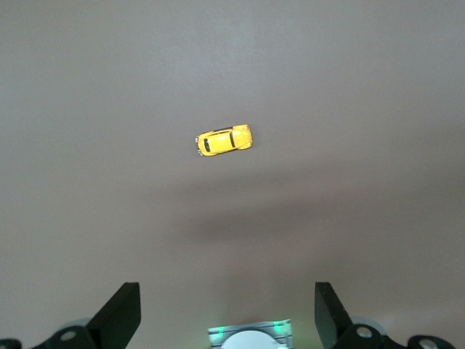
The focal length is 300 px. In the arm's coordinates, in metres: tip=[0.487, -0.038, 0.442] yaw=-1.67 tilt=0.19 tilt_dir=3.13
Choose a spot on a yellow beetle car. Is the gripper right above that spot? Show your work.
Yellow beetle car: pixel (225, 140)
Where the gripper would land: (237, 147)
Offset right in the picture ≈ -0.024 m
Offset up in the picture ≈ 0.016 m
Picture right, in the arm's axes = (cos(yaw), sin(yaw)) = (cos(-1.67), sin(-1.67)) = (-0.099, -0.995)
Picture up, in the arm's axes = (-sin(yaw), cos(yaw)) = (0.995, -0.099)
Move = offset right · picture right + offset up · picture up = -0.024 · (-0.099, -0.995) + 0.016 · (0.995, -0.099) = (0.018, 0.022) m
Target = tip + move = (0.487, -0.038) + (0.018, 0.022) = (0.505, -0.016) m
Distance to move = √(0.018² + 0.022²) = 0.028 m
Lined up (within 0.02 m)? 0.028 ≥ 0.02, so no
